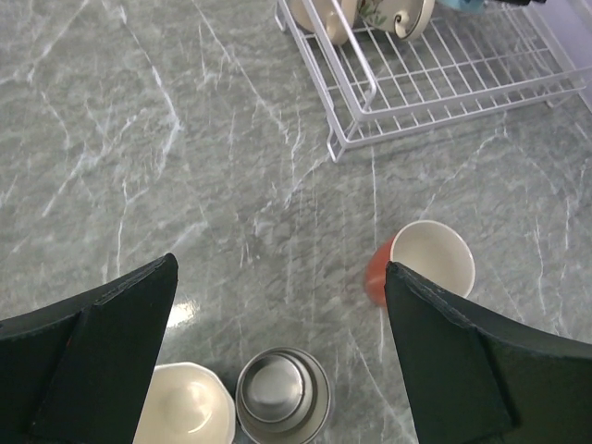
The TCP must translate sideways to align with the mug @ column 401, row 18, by 13.9 cm to the right.
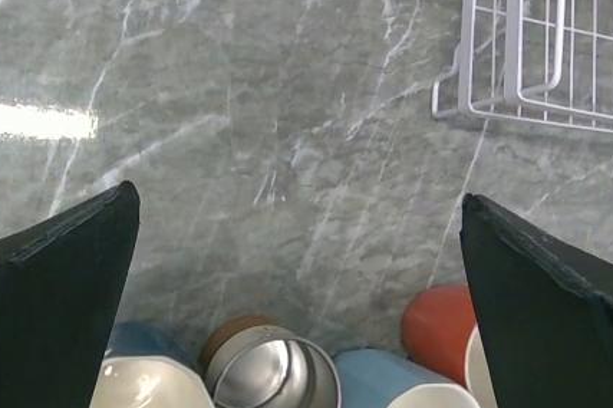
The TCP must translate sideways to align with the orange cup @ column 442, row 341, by 8.4 cm to the right.
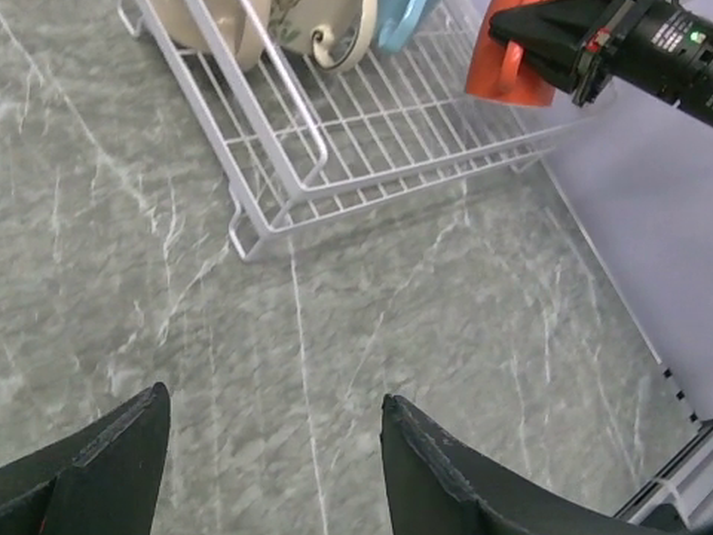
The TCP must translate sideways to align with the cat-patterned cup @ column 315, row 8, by 1.5 cm to the right.
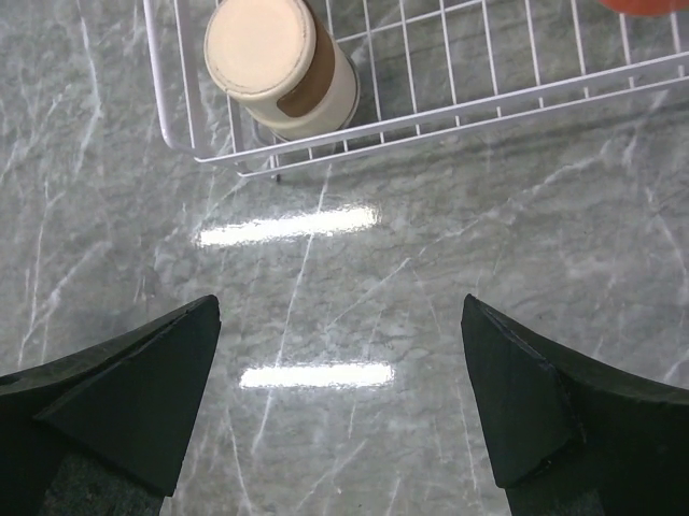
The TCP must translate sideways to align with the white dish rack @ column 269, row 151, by 4.9 cm to the left.
